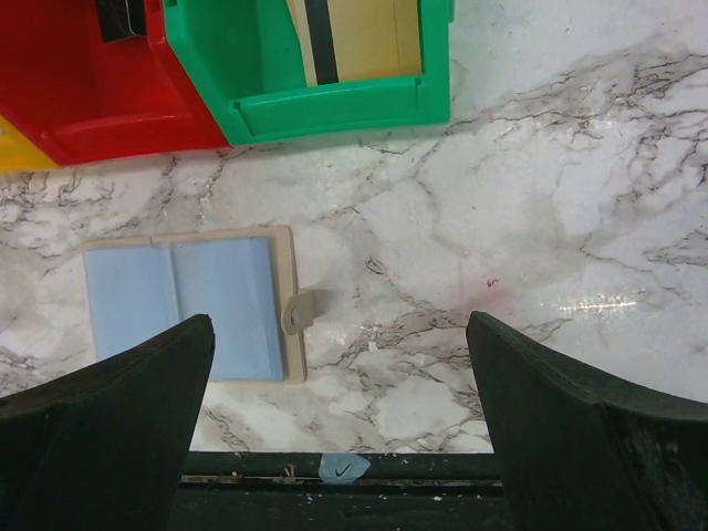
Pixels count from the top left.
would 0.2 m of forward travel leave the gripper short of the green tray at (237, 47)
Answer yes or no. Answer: No
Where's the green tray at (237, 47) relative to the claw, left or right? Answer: Left
